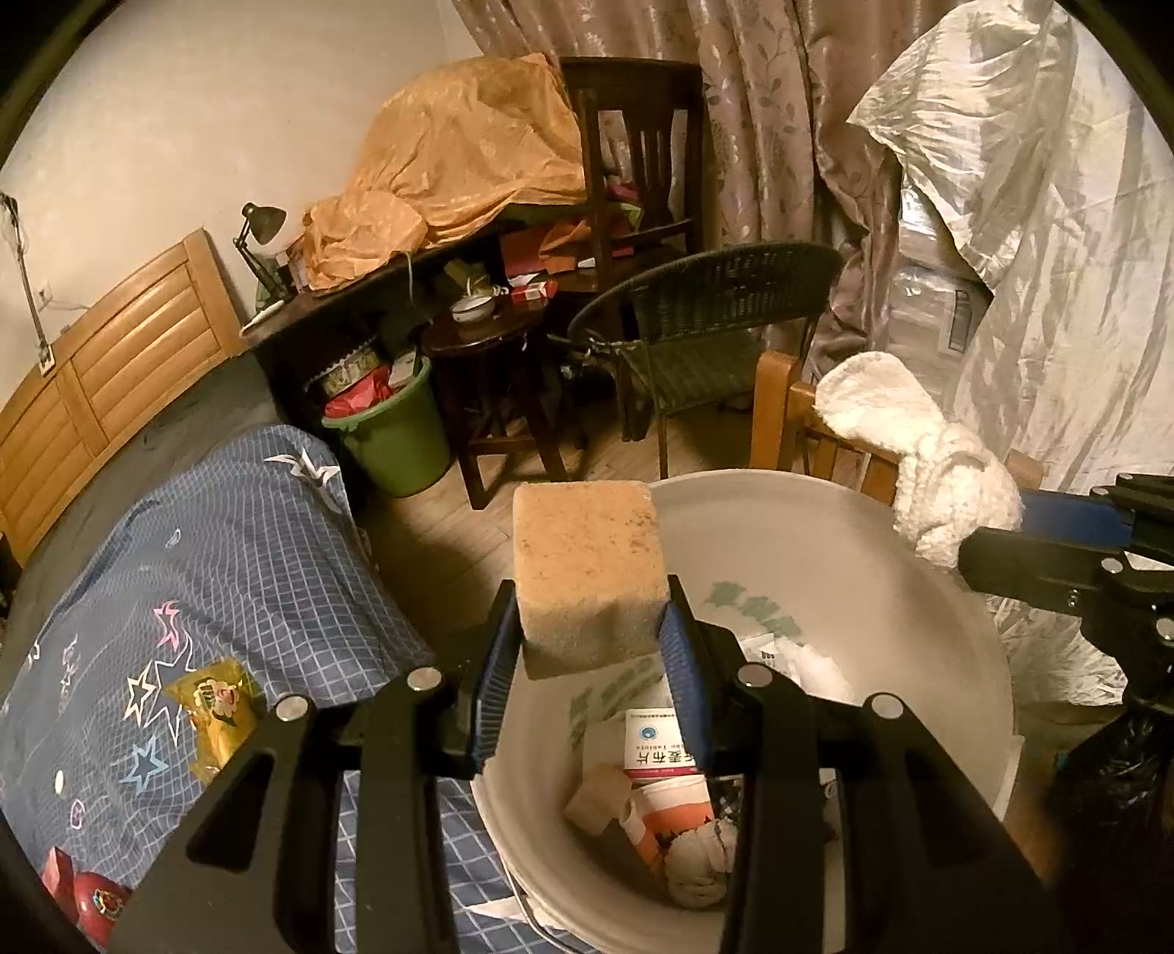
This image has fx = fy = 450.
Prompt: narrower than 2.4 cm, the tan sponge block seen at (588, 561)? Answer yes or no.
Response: No

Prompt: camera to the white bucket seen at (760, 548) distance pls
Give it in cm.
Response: Approx. 27.4 cm

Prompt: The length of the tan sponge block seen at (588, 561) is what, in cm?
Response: Approx. 5.1 cm

